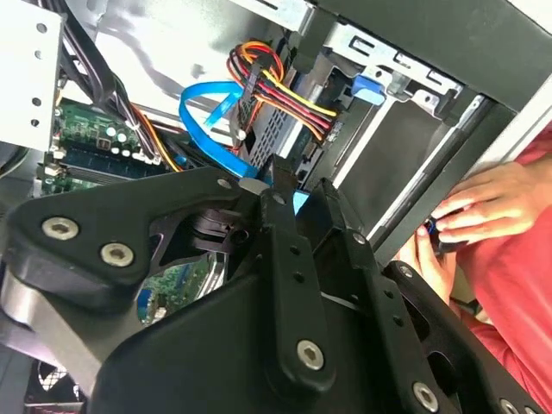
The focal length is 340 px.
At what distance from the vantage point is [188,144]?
28.2 cm

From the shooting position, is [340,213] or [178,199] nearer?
[178,199]

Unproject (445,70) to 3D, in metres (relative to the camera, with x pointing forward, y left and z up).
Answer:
(0.162, -0.082, 0.064)

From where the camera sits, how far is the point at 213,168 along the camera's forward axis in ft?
0.38

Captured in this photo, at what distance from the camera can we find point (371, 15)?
0.14 meters

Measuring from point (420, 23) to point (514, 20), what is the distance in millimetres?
48

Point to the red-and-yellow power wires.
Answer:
(277,82)

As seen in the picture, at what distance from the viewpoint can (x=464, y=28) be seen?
15.0 cm

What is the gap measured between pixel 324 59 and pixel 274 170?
86mm

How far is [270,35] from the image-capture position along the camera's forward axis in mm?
281

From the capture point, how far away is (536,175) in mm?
450

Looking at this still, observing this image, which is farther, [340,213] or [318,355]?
[340,213]

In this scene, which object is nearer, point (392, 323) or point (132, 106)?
point (392, 323)

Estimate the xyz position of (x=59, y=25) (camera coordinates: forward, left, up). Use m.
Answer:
(0.128, 0.081, 0.068)

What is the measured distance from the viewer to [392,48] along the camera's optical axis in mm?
154

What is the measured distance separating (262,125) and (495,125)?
0.14 metres

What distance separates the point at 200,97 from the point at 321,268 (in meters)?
0.25

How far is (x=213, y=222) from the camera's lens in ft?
0.36
